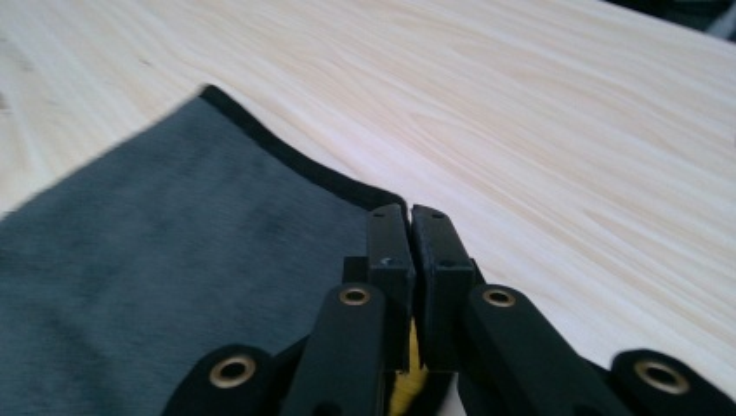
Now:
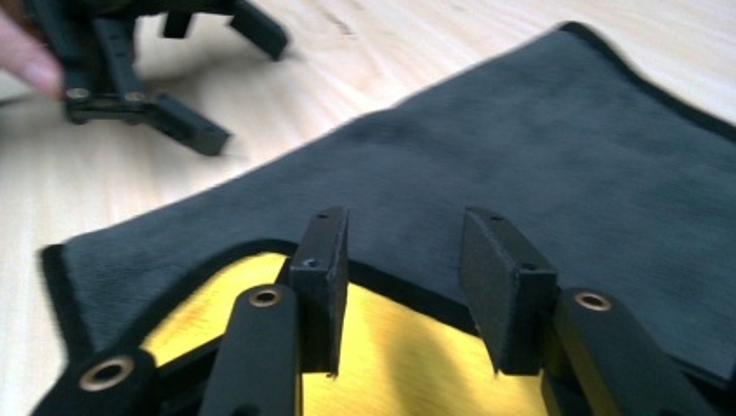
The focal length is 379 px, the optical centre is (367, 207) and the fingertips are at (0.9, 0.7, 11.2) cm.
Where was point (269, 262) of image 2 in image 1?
out of view
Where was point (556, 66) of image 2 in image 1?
[191, 139]
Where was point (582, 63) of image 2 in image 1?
[216, 132]
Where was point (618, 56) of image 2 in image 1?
[254, 118]
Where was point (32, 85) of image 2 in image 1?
out of view
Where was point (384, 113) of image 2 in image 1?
out of view
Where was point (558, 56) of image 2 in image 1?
[193, 127]
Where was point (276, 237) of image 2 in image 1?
out of view
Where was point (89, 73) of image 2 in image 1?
out of view
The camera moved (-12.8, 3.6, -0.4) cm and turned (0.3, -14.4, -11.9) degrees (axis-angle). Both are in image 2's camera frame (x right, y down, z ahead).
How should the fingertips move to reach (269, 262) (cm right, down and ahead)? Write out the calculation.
Match in image 1: out of view, so can't triangulate
Depth by eye ≈ 16.0 cm
Right of the camera = (x - centre x) · depth / focal length = (269 - 367) · 16.0 / 379 = -4.1 cm
Down from the camera = (y - centre y) · depth / focal length = (262 - 207) · 16.0 / 379 = 2.3 cm
Offset = (right, down, depth) - fingertips = (-4.1, 2.3, 16.0) - (0.9, 0.7, 11.2) = (-5.0, 1.6, 4.8) cm
Would closing now pinch that exact spot? no
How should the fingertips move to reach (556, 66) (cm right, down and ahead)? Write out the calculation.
Match in image 1: (191, 139)
Lens distortion: small
With the camera's turn undone = (191, 139) rotated by (-0.3, 14.4, 11.9) degrees = (312, 123)
Shift in x = 312 - 556 = -244 px
Pixels from centre = 312 - 367 = -55 px
Depth = (focal length · move right - pixels from centre · move ahead) / shift = (379 · (-12.8) - (-55) · (-0.4)) / (-244) = (-4851.2 - 22) / (-244) = -4873.2 / (-244) = 20.0 cm
Right of the camera = (x - centre x) · depth / focal length = (556 - 367) · 20.0 / 379 = 10.0 cm
Down from the camera = (y - centre y) · depth / focal length = (66 - 207) · 20.0 / 379 = -7.4 cm
Offset = (right, down, depth) - fingertips = (10.0, -7.4, 20.0) - (0.9, 0.7, 11.2) = (9.1, -8.1, 8.8) cm
Would closing now pinch that exact spot? no
